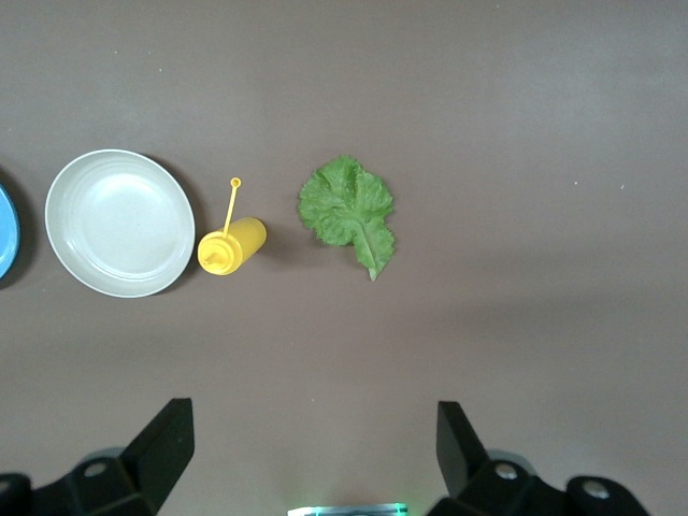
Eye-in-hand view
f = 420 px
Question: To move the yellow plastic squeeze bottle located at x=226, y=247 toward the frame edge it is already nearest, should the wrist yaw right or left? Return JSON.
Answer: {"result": "right"}

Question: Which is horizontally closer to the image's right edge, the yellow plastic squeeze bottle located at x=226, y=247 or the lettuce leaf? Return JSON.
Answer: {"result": "the lettuce leaf"}

